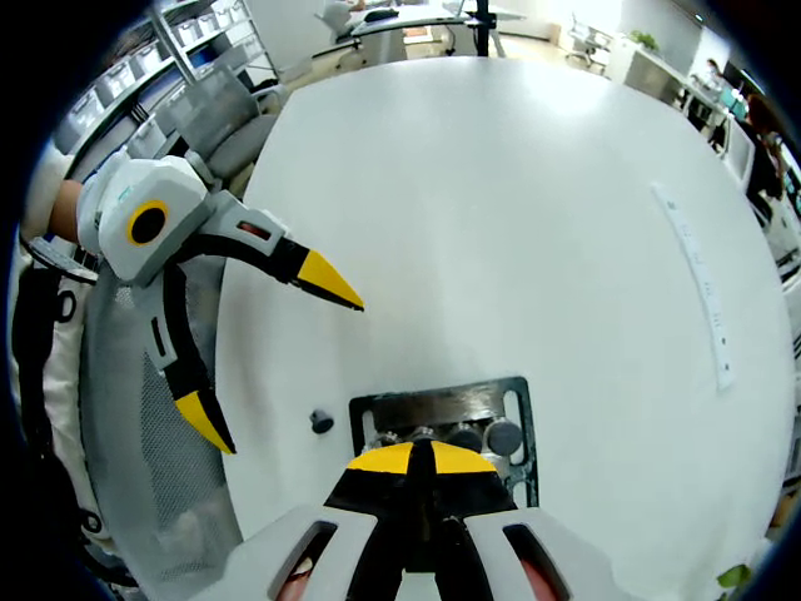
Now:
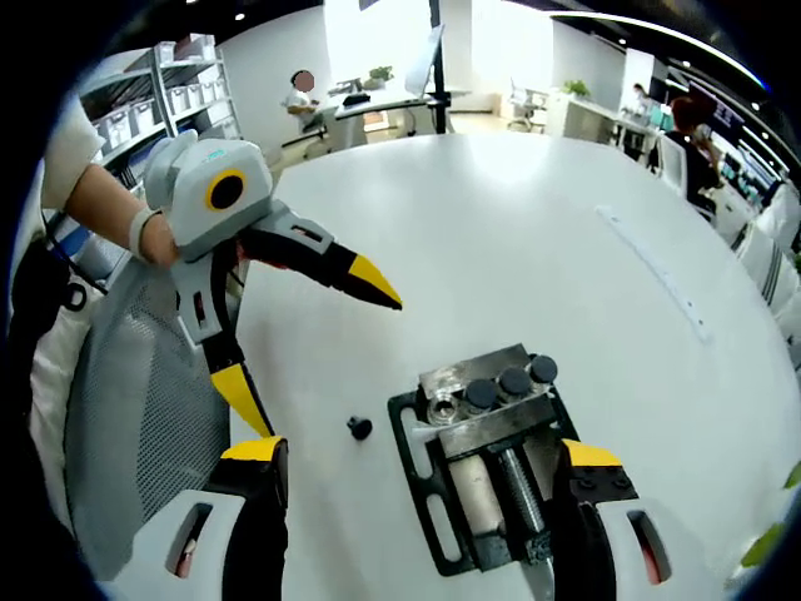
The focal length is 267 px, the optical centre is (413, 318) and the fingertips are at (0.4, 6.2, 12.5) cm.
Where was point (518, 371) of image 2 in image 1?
[474, 434]
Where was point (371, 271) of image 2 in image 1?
[325, 271]
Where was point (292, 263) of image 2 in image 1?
[246, 260]
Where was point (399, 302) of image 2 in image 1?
[360, 304]
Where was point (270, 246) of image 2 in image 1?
[221, 246]
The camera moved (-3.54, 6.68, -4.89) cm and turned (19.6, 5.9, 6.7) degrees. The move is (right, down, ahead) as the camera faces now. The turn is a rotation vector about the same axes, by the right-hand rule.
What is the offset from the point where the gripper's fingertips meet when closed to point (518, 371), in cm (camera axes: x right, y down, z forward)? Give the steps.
In image 1: (474, 434)
Lens distortion: small
Corrected for the turn = (474, 434) rotated by (-19.6, -5.9, -6.7) degrees = (479, 553)
Shift in y = 553 - 371 = 182 px
Pixels from centre = 553 - 318 = 235 px
Depth = (focal length · move down - pixels from centre · move ahead) / shift = (267 · 6.68 - 235 · (-4.89)) / 182 = (1783.56 - (-1149.15)) / 182 = 2932.71 / 182 = 16.1 cm
Right of the camera ≈ 6.8 cm
Down from the camera ≈ 3.4 cm
Offset = (right, down, depth) - fingertips = (6.8, 3.4, 16.1) - (0.4, 6.2, 12.5) = (6.4, -2.8, 3.6) cm
Is that point where the fingertips would close? no
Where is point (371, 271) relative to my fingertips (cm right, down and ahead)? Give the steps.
In image 1: (325, 271)
Lens distortion: small
Corrected for the turn = (325, 271) rotated by (-19.6, -5.9, -6.7) degrees = (293, 376)
Shift in y = 376 - 271 = 105 px
Pixels from centre = 376 - 318 = 58 px
Depth = (focal length · move down - pixels from centre · move ahead) / shift = (267 · 6.68 - 58 · (-4.89)) / 105 = (1783.56 - (-283.62)) / 105 = 2067.18 / 105 = 19.7 cm
Right of the camera ≈ -3.2 cm
Down from the camera ≈ -3.6 cm
Offset = (right, down, depth) - fingertips = (-3.2, -3.6, 19.7) - (0.4, 6.2, 12.5) = (-3.6, -9.8, 7.2) cm
Is that point where the fingertips would close? no
